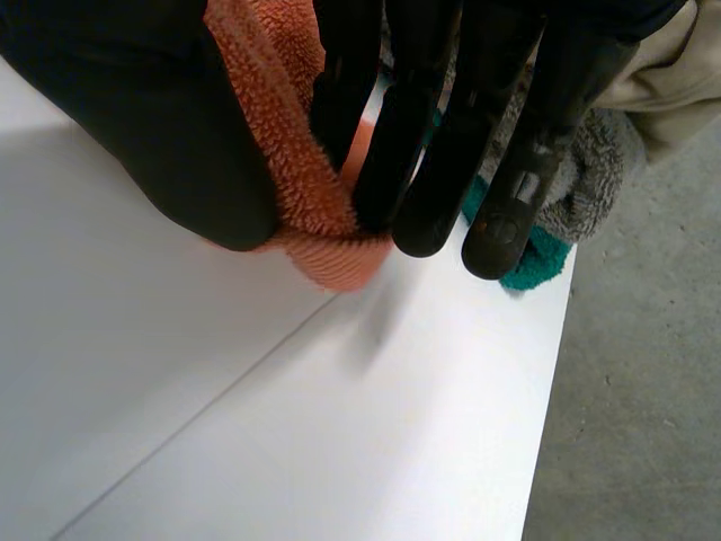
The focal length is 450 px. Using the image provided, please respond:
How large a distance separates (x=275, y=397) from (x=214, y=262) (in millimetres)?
43

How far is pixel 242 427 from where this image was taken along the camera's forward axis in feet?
0.390

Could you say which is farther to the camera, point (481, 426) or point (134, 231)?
point (481, 426)

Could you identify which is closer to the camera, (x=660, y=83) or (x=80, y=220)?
(x=80, y=220)

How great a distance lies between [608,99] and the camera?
16.8 centimetres

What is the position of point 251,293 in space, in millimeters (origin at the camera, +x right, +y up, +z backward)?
(-32, -8, -136)

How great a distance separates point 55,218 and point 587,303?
0.744m

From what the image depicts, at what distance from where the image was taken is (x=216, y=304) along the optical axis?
0.127 meters

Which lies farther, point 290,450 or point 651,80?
point 651,80

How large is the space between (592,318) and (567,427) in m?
0.238

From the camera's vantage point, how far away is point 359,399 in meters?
0.151

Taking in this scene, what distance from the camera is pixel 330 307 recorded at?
0.516 ft

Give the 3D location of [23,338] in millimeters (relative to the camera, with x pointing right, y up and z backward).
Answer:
(-70, -15, -92)

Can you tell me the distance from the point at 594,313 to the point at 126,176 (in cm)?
73.7

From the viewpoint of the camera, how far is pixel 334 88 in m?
0.133

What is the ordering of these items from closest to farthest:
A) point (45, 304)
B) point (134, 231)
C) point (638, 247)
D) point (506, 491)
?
1. point (45, 304)
2. point (134, 231)
3. point (506, 491)
4. point (638, 247)

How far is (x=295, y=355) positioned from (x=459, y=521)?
9.1 centimetres

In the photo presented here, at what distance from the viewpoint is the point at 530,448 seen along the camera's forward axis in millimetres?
218

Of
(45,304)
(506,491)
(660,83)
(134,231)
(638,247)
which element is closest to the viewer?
(45,304)

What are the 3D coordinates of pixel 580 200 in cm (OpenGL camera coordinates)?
(10.5, 3.1, -20.7)

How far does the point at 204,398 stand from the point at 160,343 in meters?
0.018

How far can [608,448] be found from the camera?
0.786 m

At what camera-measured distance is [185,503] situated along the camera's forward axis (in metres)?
0.103
